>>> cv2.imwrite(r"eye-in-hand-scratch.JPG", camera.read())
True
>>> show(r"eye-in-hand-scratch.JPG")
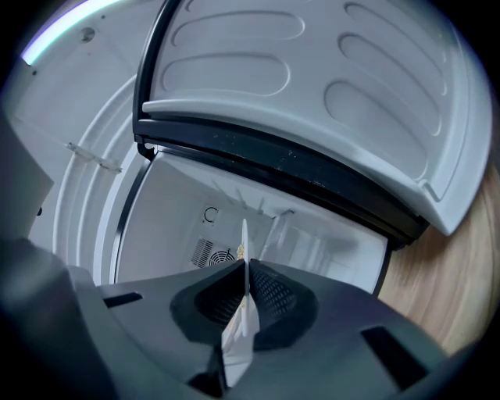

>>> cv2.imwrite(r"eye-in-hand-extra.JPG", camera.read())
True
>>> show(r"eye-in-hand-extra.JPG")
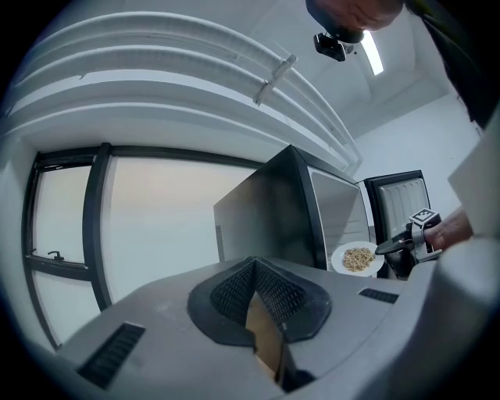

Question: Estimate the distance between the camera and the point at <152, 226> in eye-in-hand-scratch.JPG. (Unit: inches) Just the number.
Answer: 7.8

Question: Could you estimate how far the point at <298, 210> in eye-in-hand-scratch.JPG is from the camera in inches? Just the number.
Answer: 6.1

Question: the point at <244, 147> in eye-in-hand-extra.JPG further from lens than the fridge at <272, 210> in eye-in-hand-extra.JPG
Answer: yep

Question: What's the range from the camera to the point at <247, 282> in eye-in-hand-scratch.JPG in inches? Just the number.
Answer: 3.9

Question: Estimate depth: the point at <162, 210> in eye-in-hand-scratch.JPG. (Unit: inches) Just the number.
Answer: 8.3

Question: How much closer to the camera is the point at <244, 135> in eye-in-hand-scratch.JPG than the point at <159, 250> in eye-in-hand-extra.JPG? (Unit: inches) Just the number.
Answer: 20.7

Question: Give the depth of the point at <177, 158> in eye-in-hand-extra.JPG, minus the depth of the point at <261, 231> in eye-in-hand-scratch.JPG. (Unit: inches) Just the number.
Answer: 19.5

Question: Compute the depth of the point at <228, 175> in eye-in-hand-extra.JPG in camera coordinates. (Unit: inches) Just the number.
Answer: 40.7

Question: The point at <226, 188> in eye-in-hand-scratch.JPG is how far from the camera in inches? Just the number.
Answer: 7.6

